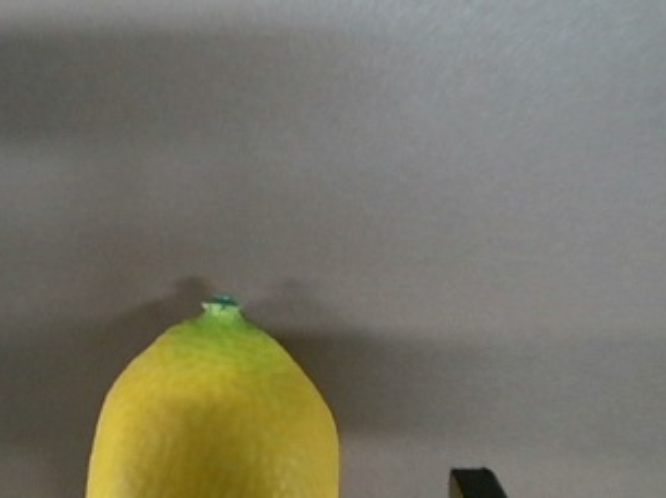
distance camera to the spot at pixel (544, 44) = 8.3 inches
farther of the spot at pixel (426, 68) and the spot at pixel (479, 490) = The spot at pixel (426, 68)
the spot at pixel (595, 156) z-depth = 8.6 inches
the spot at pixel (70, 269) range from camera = 8.6 inches
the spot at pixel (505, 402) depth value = 9.2 inches
